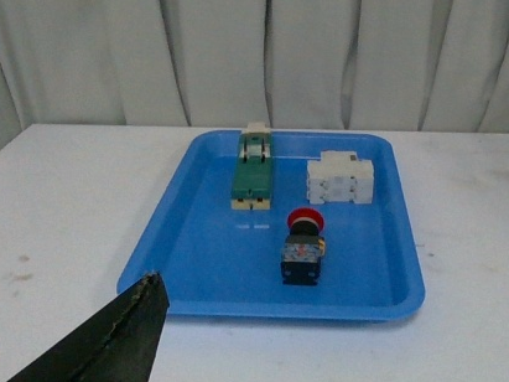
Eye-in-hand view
The button at (302, 247) is located 37.4 centimetres from the end effector's fingertips.
